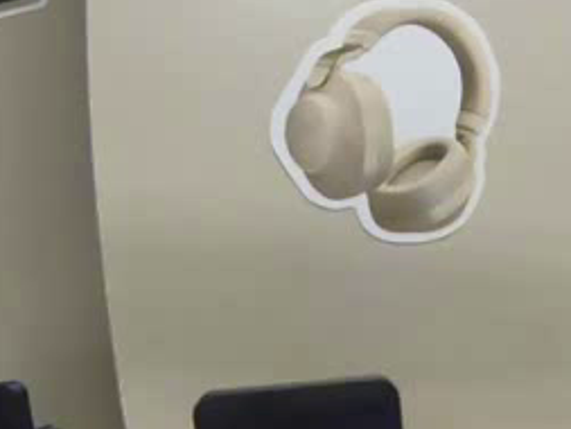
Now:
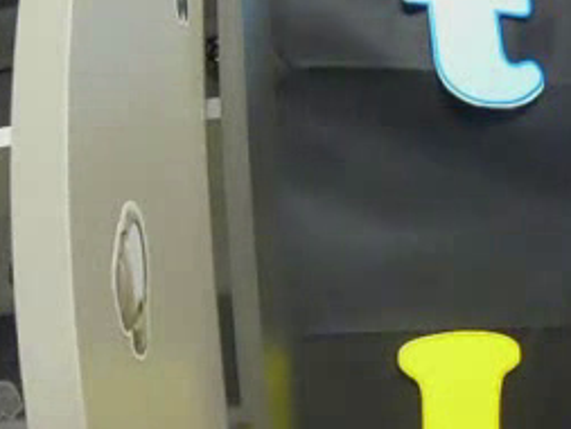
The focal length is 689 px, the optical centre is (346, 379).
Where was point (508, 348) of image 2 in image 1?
out of view
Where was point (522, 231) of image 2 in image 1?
out of view
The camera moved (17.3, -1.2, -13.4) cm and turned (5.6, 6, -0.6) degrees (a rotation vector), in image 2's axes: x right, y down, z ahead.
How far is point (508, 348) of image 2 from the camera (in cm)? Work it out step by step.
Same point in image 1: out of view, so can't triangulate
Depth by eye ≈ 72.7 cm
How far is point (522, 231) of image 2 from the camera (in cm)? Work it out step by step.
Same point in image 1: out of view, so can't triangulate
Depth by eye ≈ 71.2 cm
